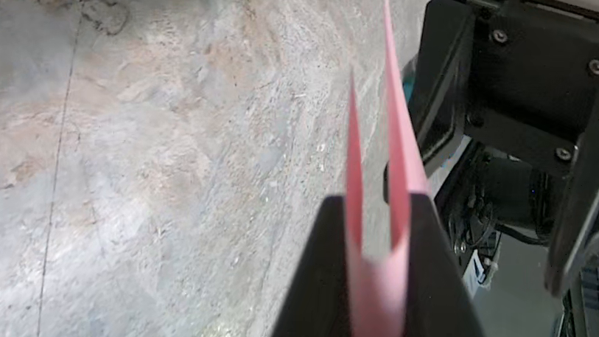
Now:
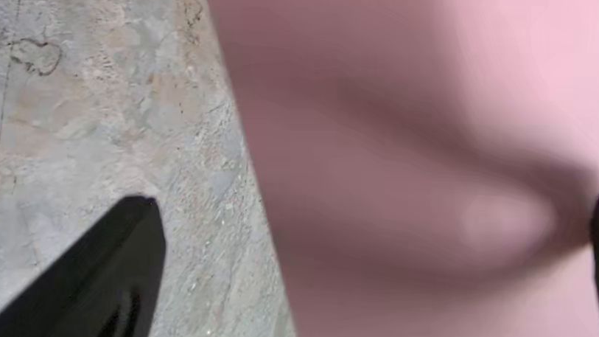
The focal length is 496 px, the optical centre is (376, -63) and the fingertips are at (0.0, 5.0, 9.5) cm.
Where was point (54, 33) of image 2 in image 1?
out of view
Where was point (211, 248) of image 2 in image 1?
[255, 224]
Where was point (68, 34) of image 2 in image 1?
out of view
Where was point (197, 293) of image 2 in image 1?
[239, 268]
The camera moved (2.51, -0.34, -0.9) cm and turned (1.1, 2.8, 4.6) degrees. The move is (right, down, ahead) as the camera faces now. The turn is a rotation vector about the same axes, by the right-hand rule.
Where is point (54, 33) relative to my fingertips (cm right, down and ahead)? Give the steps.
Match in image 1: out of view, so can't triangulate
Depth ≈ 23.1 cm
Right of the camera ≈ -15.0 cm
Down from the camera ≈ 4.2 cm
Offset = (right, down, depth) - fingertips = (-15.0, 4.2, 23.1) - (0.0, 5.0, 9.5) = (-15.0, -0.8, 13.6) cm
Would the fingertips close on that exact spot? no
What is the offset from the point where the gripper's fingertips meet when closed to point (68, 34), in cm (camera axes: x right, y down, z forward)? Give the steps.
Match in image 1: out of view, so can't triangulate
Depth ≈ 23.7 cm
Right of the camera ≈ -14.7 cm
Down from the camera ≈ 4.3 cm
Offset = (right, down, depth) - fingertips = (-14.7, 4.3, 23.7) - (0.0, 5.0, 9.5) = (-14.7, -0.7, 14.2) cm
Would the fingertips close on that exact spot? no
